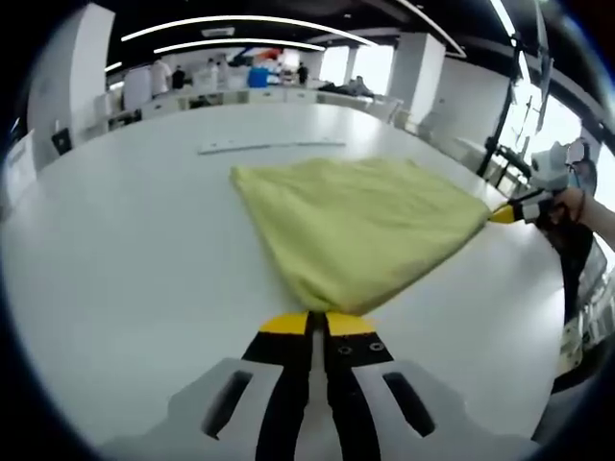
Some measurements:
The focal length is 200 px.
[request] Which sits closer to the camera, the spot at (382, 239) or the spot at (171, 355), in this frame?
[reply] spot at (171, 355)
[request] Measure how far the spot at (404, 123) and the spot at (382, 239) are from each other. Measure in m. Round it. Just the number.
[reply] 3.7
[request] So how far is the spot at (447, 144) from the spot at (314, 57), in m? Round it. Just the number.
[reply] 4.5
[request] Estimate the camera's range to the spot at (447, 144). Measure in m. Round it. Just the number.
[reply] 3.5
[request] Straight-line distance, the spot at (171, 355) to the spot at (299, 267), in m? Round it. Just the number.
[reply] 0.1
